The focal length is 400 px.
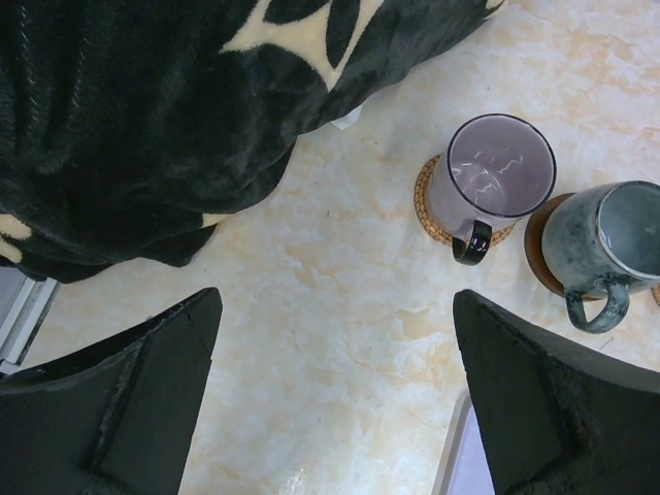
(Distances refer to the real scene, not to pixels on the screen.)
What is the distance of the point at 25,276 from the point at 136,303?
0.103m

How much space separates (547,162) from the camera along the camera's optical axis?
322 mm

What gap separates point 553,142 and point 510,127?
0.128 m

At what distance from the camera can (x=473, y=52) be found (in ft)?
1.462

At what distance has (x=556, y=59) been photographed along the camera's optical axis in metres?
0.449

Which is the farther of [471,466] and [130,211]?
[471,466]

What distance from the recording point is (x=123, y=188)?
247mm

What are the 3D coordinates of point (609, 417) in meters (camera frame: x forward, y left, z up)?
(0.064, -0.044, -0.027)

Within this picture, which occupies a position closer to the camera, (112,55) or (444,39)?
(112,55)

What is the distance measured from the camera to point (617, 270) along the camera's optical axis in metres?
0.303

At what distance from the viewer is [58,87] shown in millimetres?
179

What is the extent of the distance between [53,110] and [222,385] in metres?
0.254

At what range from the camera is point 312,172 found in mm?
405

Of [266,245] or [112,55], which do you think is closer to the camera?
[112,55]

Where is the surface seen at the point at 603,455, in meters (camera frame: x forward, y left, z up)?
(0.066, -0.044, -0.034)

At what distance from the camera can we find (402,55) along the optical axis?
31.8 centimetres

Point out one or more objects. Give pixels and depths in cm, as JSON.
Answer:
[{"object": "tan coaster", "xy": [421, 203], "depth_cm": 39.7}]

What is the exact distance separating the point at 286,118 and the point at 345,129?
14.7 cm
